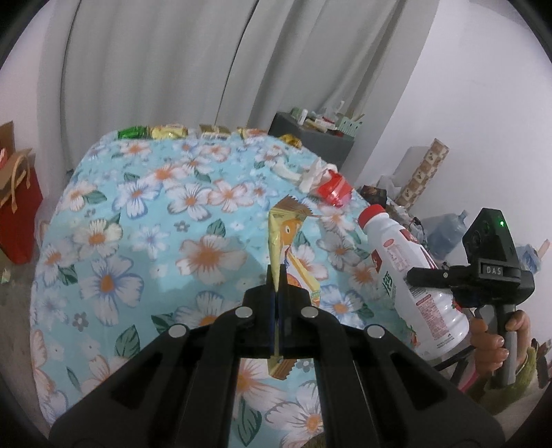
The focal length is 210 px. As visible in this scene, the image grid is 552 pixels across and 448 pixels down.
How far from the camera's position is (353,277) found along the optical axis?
26.8 cm

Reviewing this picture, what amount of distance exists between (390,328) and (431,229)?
1845 mm

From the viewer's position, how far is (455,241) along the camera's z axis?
4.219ft

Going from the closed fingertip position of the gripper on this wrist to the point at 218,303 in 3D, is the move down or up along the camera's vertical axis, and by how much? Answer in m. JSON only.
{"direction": "down", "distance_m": 0.043}

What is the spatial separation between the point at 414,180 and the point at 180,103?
1844mm

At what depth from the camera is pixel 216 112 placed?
1.06 m

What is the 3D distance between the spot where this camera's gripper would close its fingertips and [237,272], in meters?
0.10

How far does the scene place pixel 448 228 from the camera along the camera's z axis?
1323 mm

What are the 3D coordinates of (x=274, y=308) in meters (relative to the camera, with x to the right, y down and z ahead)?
(-0.001, 0.037, 0.083)

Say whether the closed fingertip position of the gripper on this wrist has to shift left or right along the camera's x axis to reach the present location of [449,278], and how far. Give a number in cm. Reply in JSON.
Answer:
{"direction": "right", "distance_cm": 16.3}

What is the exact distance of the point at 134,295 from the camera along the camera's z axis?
15.3cm

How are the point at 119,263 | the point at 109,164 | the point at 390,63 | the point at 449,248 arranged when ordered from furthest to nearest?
the point at 449,248, the point at 390,63, the point at 109,164, the point at 119,263

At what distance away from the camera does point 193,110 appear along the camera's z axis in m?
0.98

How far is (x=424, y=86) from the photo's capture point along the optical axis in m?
1.15

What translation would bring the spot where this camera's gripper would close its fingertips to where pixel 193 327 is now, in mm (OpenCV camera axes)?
(-72, 58, 25)

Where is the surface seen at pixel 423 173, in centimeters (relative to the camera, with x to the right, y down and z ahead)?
(124.4, -40.3, 147.7)

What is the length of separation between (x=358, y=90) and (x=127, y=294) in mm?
1949

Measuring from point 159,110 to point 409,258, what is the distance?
3.906 ft

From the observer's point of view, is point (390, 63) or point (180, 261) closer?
point (180, 261)

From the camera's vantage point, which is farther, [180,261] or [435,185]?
[435,185]

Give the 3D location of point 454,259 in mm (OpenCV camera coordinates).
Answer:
(1610, 359, 1411)

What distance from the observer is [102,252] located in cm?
16.5

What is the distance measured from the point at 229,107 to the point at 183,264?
1.13 meters

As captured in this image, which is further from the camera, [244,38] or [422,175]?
[422,175]

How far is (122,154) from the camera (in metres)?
0.29

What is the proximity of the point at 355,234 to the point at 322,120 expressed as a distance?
129.8cm

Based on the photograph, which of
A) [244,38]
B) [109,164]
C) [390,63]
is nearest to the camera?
[109,164]
